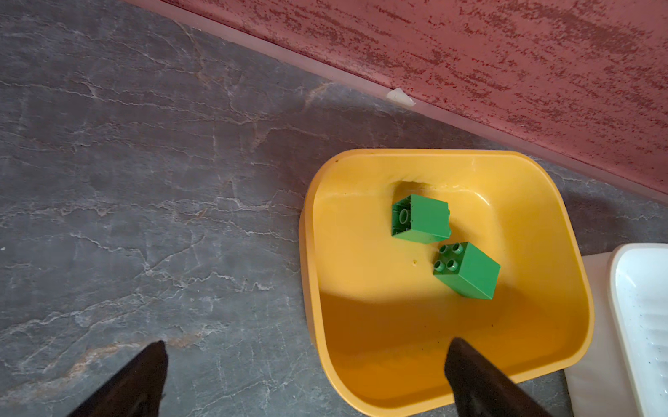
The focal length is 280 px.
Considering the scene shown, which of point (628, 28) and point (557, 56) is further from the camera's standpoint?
point (557, 56)

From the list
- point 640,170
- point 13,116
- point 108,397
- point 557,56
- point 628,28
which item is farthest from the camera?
point 640,170

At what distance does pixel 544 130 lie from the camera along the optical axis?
38.7cm

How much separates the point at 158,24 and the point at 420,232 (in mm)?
297

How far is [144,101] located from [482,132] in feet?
1.22

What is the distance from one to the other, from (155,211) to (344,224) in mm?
158

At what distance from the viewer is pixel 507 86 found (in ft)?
1.06

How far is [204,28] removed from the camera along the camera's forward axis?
10.31 inches

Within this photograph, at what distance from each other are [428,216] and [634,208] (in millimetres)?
364

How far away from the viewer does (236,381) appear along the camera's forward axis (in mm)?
211

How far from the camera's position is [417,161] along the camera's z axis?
0.24 m

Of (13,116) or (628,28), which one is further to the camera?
(628,28)

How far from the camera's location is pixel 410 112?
325 millimetres

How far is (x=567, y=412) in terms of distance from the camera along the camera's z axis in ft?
1.03

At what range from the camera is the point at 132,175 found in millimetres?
211

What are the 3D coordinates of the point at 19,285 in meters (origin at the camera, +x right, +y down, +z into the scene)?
(-0.211, 0.049, 0.173)

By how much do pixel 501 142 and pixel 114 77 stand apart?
417mm

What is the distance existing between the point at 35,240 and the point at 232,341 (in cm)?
15.4

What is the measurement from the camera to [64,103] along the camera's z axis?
0.664 ft

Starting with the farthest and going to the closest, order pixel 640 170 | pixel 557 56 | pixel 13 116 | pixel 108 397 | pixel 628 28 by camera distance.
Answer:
pixel 640 170
pixel 557 56
pixel 628 28
pixel 13 116
pixel 108 397

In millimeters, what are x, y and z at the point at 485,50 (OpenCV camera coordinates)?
(144, -143, 283)

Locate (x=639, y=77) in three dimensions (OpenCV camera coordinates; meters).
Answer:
(0.285, -0.116, 0.293)

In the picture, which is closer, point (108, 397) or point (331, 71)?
point (108, 397)
